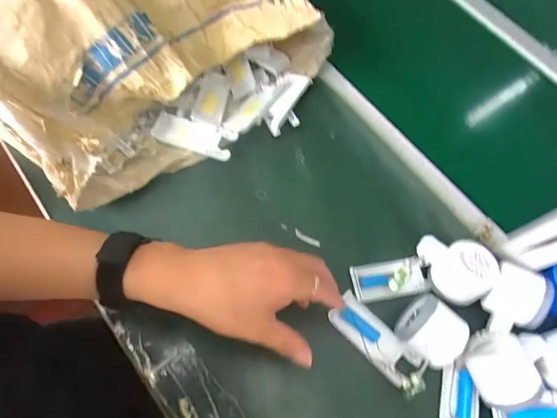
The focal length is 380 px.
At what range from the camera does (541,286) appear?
0.41m

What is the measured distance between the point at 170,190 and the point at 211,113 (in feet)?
0.40

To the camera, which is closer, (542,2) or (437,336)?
(437,336)

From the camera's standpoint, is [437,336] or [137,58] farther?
[137,58]

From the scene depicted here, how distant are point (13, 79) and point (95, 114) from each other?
0.298ft

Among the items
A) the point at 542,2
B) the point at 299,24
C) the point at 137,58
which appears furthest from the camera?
the point at 542,2

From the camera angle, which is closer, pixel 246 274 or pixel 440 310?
pixel 246 274

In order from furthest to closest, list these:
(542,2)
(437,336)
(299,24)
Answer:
(542,2), (299,24), (437,336)

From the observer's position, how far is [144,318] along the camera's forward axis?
41.4cm

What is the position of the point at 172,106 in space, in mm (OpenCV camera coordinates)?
(-145, -140, 517)

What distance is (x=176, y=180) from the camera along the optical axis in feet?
1.58

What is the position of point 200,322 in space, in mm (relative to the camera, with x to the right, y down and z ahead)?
(-60, 88, 292)

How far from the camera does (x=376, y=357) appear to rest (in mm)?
404

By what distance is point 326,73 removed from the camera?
0.56 meters

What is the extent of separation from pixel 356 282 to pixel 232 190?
0.19 metres

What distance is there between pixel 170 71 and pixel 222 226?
194mm

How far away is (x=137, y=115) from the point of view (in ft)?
1.59

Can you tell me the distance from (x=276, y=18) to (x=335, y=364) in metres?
0.41

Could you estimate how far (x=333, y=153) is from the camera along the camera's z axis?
0.54 m

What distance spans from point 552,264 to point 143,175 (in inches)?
18.89

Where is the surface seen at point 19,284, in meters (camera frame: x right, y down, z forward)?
(-0.207, 0.060, 0.303)

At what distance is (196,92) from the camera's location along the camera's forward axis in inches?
19.99

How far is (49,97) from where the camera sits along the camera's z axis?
0.43 meters
